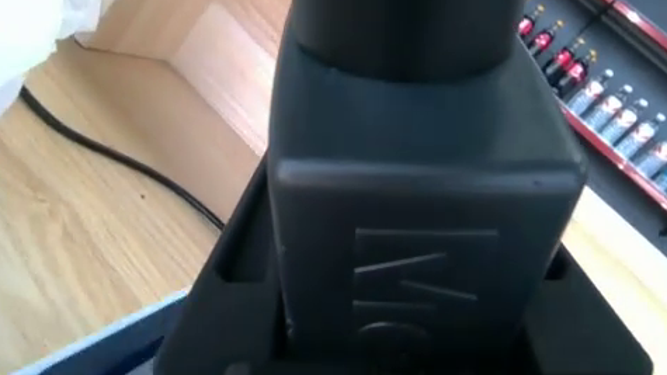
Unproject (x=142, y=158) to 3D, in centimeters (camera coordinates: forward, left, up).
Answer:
(29.8, 12.3, 1.9)

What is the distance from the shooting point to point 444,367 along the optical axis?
0.254ft

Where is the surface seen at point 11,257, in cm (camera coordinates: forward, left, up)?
(18.5, 12.7, -2.8)

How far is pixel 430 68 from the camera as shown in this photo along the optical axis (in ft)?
0.194

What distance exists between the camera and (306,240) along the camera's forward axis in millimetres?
58

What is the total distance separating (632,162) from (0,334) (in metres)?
1.810

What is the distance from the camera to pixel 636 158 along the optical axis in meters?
1.550

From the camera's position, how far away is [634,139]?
1542mm

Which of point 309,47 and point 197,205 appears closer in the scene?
point 309,47

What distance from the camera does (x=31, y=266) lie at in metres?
0.188

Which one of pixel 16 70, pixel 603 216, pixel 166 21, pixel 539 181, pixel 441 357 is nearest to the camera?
pixel 539 181

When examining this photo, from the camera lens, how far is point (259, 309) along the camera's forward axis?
0.249 ft

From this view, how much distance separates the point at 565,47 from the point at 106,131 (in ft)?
5.540

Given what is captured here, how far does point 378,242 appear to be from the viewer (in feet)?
0.190

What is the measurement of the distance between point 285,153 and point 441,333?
0.127 ft

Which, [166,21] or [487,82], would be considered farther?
[166,21]

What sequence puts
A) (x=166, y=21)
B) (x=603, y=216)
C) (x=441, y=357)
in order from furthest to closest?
1. (x=166, y=21)
2. (x=603, y=216)
3. (x=441, y=357)

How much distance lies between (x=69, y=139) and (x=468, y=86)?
0.849 ft

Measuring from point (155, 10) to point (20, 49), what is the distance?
24.5 cm

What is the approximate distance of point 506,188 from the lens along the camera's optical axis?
52 millimetres

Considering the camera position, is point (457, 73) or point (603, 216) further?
point (603, 216)

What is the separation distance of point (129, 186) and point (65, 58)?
137 mm

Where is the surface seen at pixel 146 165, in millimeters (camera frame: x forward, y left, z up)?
(295, 118, 14)
